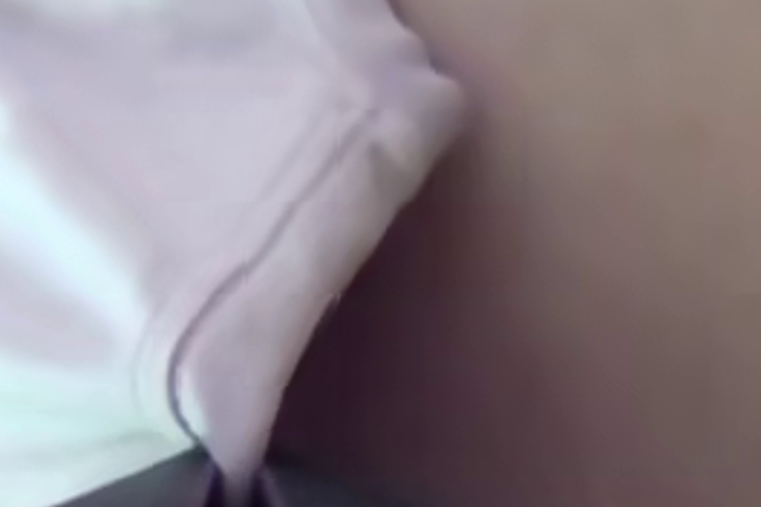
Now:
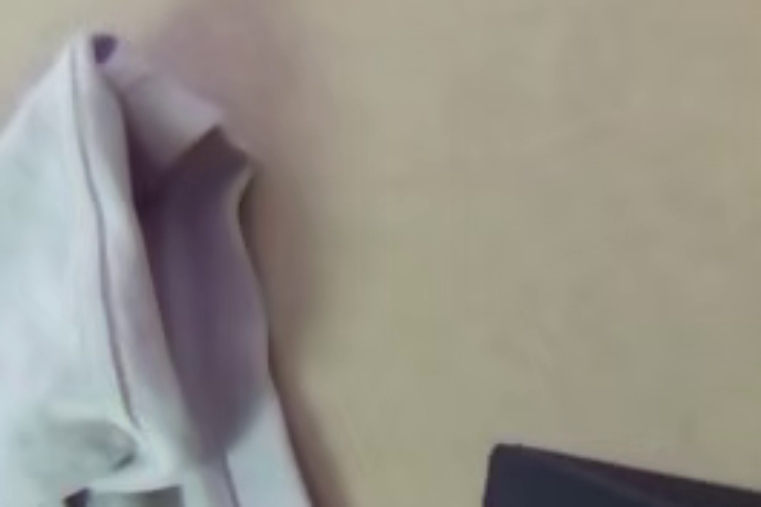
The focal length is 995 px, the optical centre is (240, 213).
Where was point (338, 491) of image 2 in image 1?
out of view
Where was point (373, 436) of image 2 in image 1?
out of view
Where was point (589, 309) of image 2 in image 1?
out of view
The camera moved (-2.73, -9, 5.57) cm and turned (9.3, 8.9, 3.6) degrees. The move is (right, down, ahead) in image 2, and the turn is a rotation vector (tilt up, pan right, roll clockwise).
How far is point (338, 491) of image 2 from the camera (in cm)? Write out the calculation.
In image 1: out of view, so can't triangulate
Estimated depth ≈ 20.7 cm
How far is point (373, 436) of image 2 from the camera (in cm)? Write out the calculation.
In image 1: out of view, so can't triangulate
Estimated depth ≈ 20.7 cm
